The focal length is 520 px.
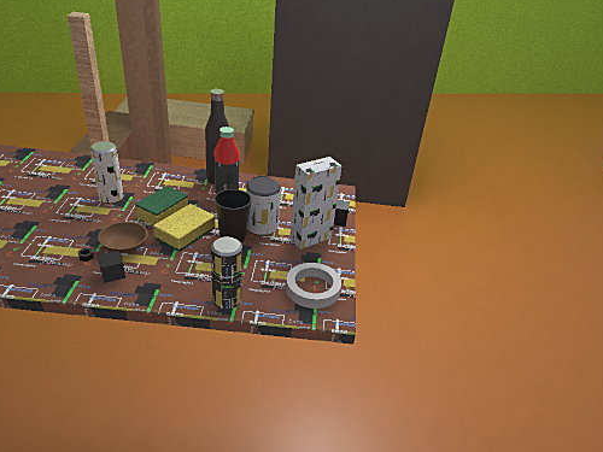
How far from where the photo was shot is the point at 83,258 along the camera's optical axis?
1045mm

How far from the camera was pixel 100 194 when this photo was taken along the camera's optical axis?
1.202 metres

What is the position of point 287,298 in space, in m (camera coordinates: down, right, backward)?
(0.140, -0.027, -1.007)

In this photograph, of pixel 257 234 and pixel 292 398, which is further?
pixel 292 398

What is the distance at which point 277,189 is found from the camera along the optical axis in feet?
3.674

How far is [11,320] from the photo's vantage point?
2.018 metres

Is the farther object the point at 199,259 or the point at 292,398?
the point at 292,398

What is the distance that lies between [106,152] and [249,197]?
32.0cm

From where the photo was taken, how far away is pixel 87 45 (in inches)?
83.50

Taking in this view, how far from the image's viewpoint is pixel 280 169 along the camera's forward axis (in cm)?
281.9

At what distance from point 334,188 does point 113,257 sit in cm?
45.4

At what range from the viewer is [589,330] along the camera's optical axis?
86.70 inches

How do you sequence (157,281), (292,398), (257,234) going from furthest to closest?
(292,398), (257,234), (157,281)

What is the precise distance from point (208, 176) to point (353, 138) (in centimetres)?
148.4

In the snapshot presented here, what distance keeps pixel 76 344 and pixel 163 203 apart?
1052 millimetres

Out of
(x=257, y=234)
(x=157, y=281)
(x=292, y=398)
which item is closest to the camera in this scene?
(x=157, y=281)

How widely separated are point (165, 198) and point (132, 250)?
17.1 cm

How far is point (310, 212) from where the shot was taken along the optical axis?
42.93 inches

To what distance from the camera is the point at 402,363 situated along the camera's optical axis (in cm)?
197.9

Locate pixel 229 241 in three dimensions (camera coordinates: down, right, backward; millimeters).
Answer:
(28, -125, -920)

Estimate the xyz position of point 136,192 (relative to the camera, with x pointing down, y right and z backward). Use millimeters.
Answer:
(-79, -390, -1265)

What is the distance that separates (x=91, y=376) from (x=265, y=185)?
1.138m
